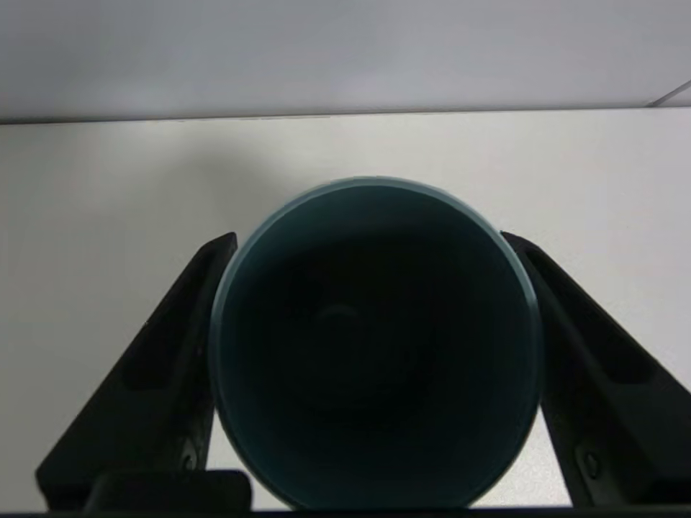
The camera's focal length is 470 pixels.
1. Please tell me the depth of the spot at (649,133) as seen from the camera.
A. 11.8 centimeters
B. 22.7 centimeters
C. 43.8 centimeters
B
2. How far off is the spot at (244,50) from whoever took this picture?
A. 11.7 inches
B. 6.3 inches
B
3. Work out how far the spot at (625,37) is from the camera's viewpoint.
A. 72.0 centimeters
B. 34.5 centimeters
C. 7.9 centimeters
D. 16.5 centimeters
D
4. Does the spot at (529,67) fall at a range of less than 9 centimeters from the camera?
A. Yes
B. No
B
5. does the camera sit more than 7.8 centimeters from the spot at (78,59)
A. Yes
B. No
A
